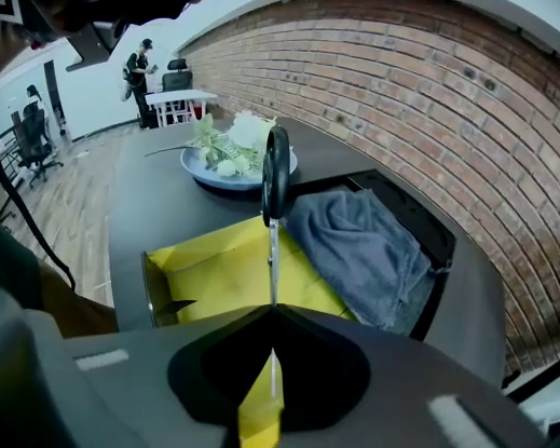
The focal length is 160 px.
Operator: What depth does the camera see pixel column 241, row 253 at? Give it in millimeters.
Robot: Around 205 mm.
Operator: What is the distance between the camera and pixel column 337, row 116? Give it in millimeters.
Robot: Maybe 647 mm.
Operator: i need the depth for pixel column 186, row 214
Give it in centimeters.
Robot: I'd estimate 24.0 cm.
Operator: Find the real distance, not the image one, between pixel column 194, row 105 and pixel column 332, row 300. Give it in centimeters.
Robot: Looks like 241.9 cm.
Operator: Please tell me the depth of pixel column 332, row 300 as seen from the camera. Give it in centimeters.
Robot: That's 17.9 cm.
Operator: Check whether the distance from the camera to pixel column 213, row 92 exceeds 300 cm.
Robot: no
